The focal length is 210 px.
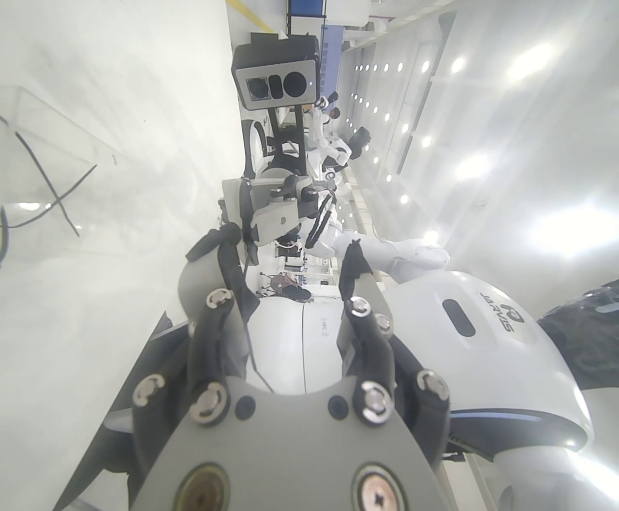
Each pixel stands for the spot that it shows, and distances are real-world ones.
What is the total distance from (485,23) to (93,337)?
596.1 cm

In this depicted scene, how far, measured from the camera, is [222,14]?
47.6 cm

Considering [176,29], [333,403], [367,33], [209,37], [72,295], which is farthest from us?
[367,33]

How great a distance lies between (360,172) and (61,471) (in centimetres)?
729.8

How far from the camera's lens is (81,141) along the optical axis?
0.199 m

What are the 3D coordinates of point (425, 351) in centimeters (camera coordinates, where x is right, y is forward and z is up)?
(20.7, 35.0, -15.8)

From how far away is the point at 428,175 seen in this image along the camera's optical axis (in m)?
4.615

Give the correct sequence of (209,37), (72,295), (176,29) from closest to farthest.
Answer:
(72,295)
(176,29)
(209,37)

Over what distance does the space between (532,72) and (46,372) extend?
16.518 ft

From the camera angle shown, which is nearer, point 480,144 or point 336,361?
point 336,361

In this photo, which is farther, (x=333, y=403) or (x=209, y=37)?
(x=209, y=37)

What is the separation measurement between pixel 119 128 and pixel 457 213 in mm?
4922

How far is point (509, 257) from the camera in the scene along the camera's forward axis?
318.2 cm

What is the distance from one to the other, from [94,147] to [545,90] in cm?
469.8

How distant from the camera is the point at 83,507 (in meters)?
0.799

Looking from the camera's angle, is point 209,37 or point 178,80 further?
point 209,37

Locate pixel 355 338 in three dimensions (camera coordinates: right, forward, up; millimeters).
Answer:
(21, 81, -32)

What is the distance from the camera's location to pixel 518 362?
30.5 centimetres

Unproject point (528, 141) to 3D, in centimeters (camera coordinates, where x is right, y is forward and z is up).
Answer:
(316.6, 295.5, 154.4)

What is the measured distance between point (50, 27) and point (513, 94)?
16.132 feet

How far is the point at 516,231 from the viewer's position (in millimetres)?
3104

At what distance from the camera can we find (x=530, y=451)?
0.286 meters

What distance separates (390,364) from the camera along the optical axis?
71 mm
